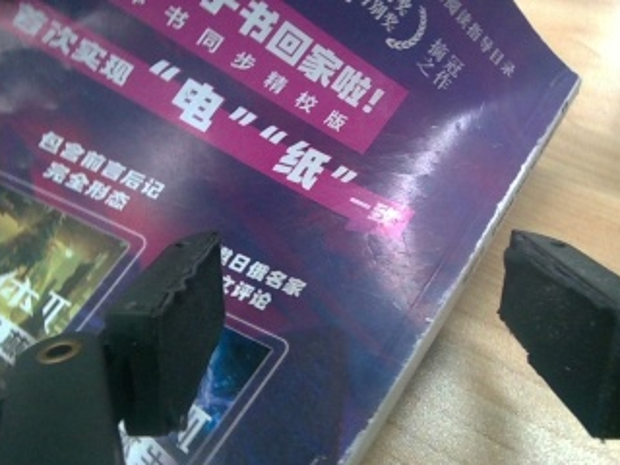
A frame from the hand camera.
With the point at 555,376 set to zero depth, the point at 345,320 sits at 2.0 cm.
Between the point at 144,221 and the point at 351,407, the nearer to the camera turns out to be the point at 351,407.
Seen from the camera, the point at 291,322 lies at a depth of 9.4 cm.
The point at 283,411 lies at roughly 8.7 cm from the camera.
The camera sees the point at 512,289 at a depth of 8.4 cm.
